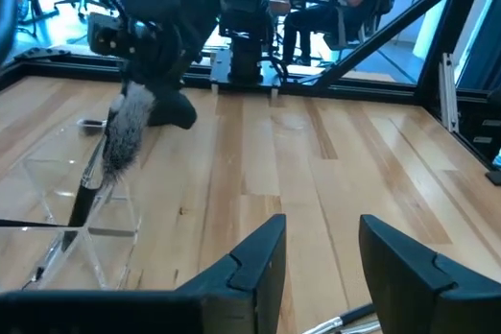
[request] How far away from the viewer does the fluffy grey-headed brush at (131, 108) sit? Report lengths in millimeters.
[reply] about 198 millimeters
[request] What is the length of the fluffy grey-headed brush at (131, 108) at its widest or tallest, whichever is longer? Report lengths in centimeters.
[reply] about 7.0 centimeters
